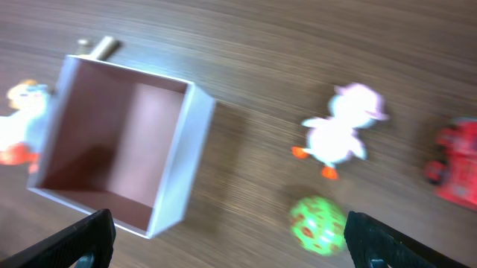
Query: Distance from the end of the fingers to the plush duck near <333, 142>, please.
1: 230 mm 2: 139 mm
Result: 1
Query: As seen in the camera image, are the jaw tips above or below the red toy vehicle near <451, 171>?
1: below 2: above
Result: 1
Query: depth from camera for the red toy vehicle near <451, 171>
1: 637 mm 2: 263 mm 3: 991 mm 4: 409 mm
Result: 2
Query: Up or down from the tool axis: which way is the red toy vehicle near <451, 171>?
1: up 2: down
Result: 2
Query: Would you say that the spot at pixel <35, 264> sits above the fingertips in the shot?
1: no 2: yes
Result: 1
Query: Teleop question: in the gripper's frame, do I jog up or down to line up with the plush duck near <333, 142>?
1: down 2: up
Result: 1
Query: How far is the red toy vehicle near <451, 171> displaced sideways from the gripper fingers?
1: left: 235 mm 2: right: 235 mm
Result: 2
